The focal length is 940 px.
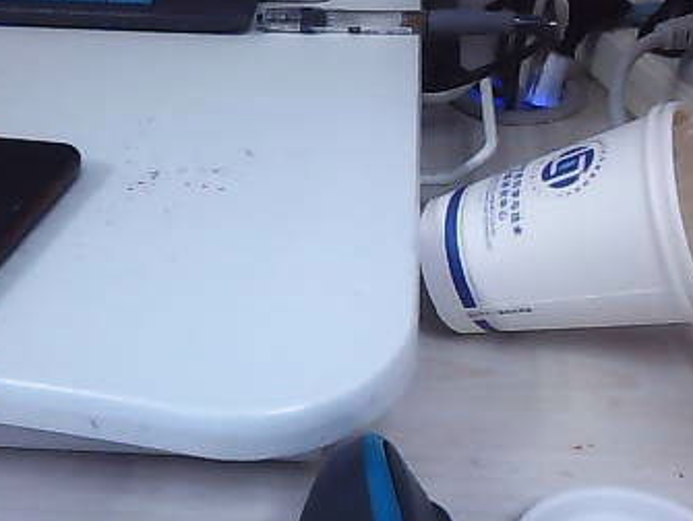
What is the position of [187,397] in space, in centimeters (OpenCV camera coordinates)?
(-4.4, 3.8, 25.5)

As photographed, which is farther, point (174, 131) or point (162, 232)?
point (174, 131)

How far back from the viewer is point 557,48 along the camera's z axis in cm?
52.7

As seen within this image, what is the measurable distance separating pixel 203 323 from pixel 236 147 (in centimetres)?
11.7

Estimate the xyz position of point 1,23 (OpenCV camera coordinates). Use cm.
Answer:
(-17.4, -11.9, 47.7)

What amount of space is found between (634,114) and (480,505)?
0.270 meters

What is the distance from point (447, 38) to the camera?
487mm

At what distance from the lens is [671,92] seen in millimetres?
477

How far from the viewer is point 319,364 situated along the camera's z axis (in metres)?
0.267

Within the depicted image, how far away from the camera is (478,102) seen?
496 mm

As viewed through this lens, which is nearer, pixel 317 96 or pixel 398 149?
pixel 398 149

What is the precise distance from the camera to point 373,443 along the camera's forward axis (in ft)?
0.802

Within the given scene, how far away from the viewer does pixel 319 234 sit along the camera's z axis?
32.7cm

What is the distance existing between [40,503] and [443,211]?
0.559 feet

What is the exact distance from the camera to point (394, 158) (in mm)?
374

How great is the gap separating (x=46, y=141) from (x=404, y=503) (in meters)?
0.211

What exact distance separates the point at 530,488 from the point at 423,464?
0.035 metres

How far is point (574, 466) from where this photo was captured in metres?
0.312

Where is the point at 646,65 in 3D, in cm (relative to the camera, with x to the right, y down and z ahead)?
(15.4, -10.0, 49.7)

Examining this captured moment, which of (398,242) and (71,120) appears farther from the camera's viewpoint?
(71,120)

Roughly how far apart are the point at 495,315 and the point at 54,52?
0.844ft

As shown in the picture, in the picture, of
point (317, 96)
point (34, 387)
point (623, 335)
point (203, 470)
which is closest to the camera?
point (34, 387)

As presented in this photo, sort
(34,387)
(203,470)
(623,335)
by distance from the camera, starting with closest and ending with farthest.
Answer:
(34,387), (203,470), (623,335)
